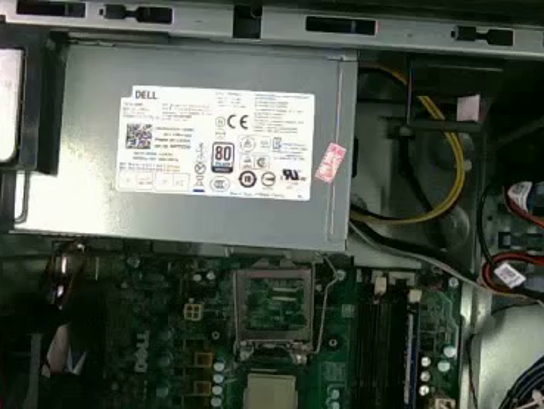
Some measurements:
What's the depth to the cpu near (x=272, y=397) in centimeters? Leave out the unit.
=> 36.4
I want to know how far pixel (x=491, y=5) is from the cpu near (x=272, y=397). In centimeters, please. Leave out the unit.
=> 26.2
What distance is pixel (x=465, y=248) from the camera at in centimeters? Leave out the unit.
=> 37.3
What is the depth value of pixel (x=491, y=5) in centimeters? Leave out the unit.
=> 19.9
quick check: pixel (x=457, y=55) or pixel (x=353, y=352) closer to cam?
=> pixel (x=457, y=55)
